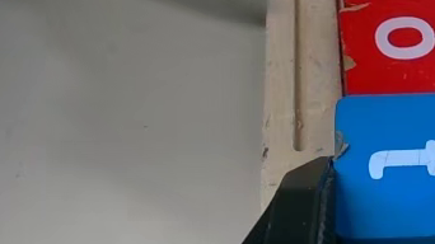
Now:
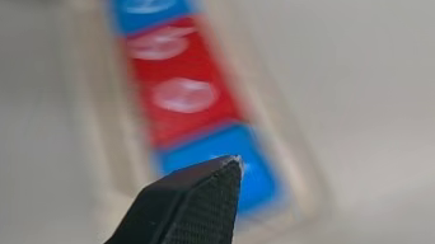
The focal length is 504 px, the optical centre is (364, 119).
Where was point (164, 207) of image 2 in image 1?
on the gripper
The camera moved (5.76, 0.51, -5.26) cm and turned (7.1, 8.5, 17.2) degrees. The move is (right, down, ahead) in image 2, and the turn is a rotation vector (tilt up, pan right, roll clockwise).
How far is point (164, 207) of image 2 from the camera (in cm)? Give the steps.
In image 1: it moves with the camera, so can't triangulate
Depth ≈ 7.0 cm
